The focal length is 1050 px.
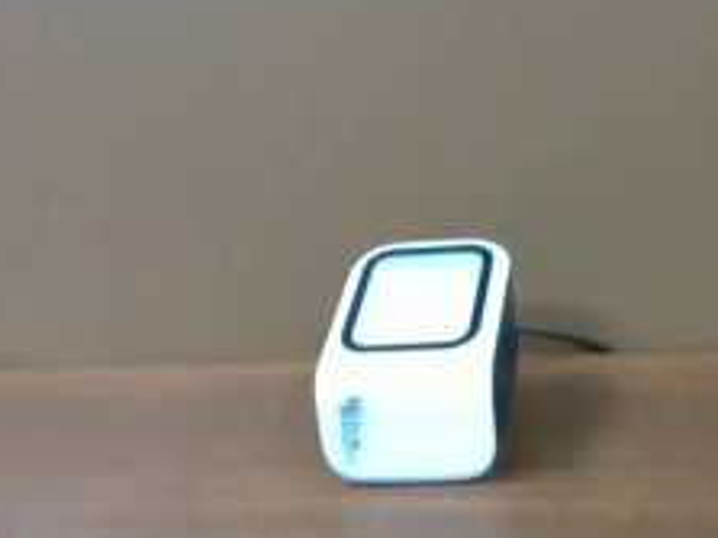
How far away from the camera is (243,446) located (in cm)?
59.9

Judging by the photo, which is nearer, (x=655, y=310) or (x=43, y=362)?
(x=655, y=310)

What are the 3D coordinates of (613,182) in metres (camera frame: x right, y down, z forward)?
(0.146, -0.051, 0.592)

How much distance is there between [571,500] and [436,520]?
64 mm

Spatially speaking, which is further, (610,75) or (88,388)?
(88,388)

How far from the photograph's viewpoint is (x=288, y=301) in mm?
695

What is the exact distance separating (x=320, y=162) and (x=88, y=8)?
6.15 inches

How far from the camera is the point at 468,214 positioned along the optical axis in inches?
24.84

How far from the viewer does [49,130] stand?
708mm

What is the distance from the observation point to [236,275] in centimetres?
70.1

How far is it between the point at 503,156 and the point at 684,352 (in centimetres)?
15.9

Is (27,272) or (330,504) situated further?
(27,272)

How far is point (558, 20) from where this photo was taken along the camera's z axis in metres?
0.57

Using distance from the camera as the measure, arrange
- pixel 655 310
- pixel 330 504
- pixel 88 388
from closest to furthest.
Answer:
1. pixel 330 504
2. pixel 655 310
3. pixel 88 388

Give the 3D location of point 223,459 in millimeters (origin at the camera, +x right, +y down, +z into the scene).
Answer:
(-71, 104, 590)

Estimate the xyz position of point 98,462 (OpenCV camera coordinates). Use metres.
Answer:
(-0.141, 0.109, 0.615)

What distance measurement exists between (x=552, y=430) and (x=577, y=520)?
0.09 metres

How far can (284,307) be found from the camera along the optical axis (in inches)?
27.49

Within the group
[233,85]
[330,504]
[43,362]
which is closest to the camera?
[330,504]

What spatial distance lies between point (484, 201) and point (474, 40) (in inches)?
3.63

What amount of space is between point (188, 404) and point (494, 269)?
0.728ft

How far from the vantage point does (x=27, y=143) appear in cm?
71.8

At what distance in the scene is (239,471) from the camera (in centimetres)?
57.0
